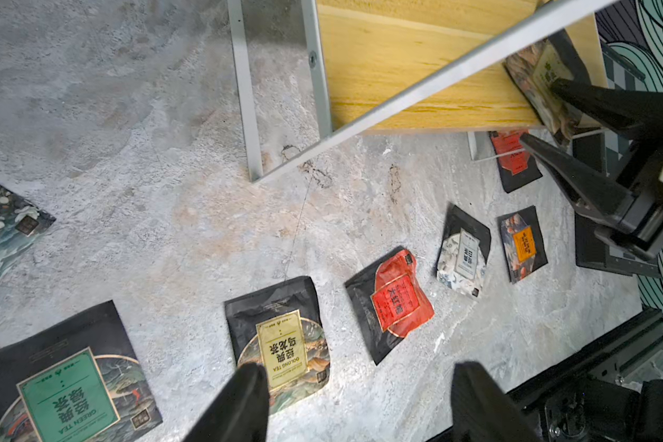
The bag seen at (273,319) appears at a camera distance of 298 mm.
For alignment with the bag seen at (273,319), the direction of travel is left.
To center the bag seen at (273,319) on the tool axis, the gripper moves 73 mm left and 145 mm down.
